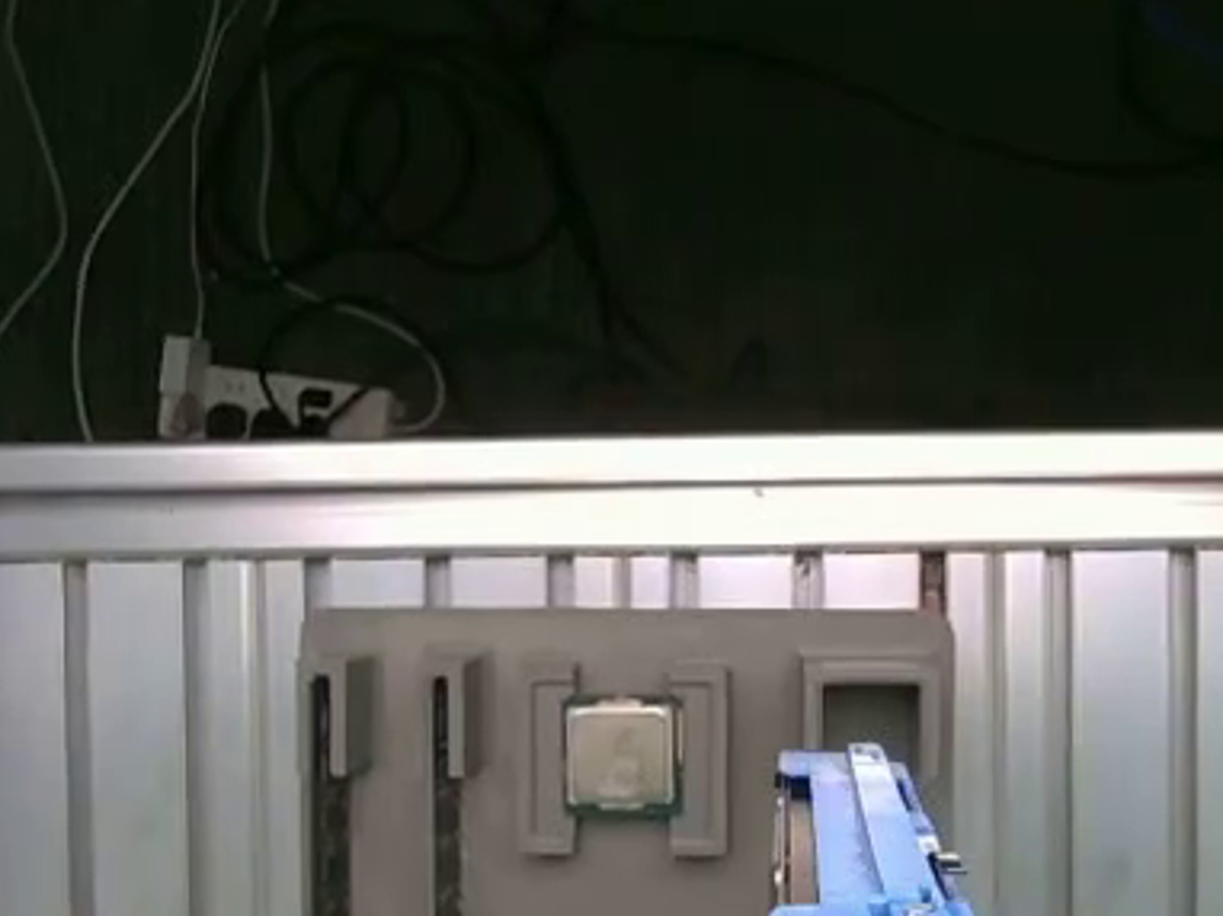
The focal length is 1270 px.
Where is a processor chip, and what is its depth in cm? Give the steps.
Location: (619, 738)
Opposite edges: (624, 699), (624, 811)
Size in pixels = 811 - 699 = 112 px
Physical size ≈ 3.5 cm
Distance from the camera = focal length × physical size / size in pixels = 1270 × 3.5 / 112 = 39.7 cm
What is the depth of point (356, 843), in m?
0.401
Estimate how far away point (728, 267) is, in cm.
123.6
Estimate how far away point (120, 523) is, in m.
0.410
